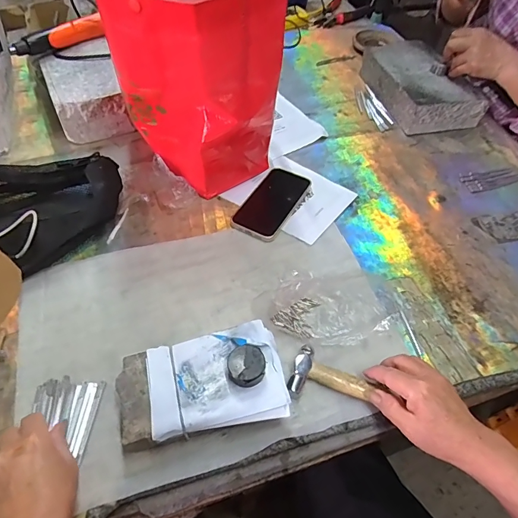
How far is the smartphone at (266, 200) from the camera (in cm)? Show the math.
Edges: (295, 173), (247, 233)
Physical size across the view ≈ 12.2 cm
Size in pixels = √((295 - 247)² + (233 - 173)²) = 77 px
Focal length ≈ 390 px
Distance = focal length · physical size / size in pixels = 390 · 12.2 / 77 = 61.8 cm
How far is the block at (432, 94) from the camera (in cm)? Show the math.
Edges: (370, 47), (462, 129)
Physical size across the view ≈ 25.6 cm
Size in pixels = √((462 - 370)² + (129 - 47)²) = 123 px
Distance = focal length · physical size / size in pixels = 390 · 25.6 / 123 = 81.2 cm
